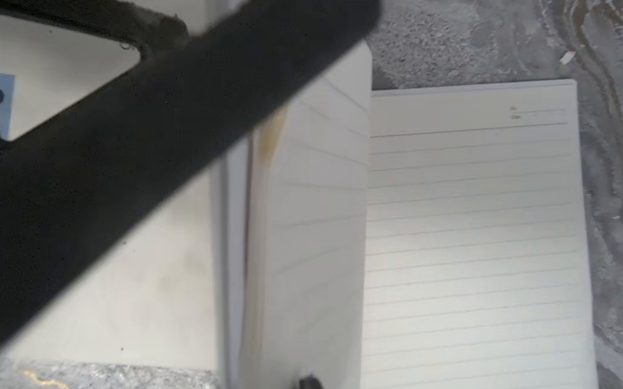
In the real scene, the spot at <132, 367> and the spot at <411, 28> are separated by 22 centimeters, point to point.
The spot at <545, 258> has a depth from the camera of 24 centimeters.
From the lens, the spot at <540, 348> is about 24 centimeters away.
